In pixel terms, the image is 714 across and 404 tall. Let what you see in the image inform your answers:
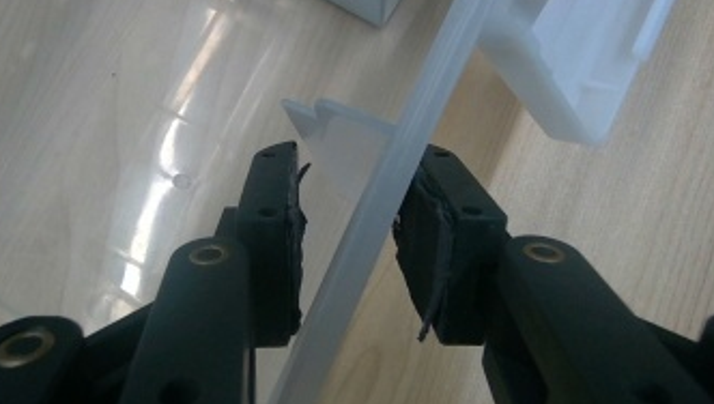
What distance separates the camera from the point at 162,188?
0.553 feet

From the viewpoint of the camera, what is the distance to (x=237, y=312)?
0.215 feet

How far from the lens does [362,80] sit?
0.169 m

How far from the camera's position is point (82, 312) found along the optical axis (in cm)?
16.4

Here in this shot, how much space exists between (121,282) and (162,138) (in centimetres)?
5.5

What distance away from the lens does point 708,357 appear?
0.066 metres

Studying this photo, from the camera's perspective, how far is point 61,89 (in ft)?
0.578

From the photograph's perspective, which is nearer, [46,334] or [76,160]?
[46,334]

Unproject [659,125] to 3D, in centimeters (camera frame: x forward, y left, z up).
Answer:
(16.1, -9.9, 2.5)

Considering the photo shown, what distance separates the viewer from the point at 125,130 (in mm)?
172

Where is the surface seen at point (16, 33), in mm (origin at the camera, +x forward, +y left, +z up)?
(181, 141, 70)

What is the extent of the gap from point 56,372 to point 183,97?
0.446 feet

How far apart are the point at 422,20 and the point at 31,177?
0.161 metres

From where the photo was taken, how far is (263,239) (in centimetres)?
8.1

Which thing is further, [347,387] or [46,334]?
[347,387]

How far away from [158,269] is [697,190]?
18.4 cm

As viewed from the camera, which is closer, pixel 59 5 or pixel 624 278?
pixel 624 278

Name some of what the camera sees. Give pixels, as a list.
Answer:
- latch [586, 33]
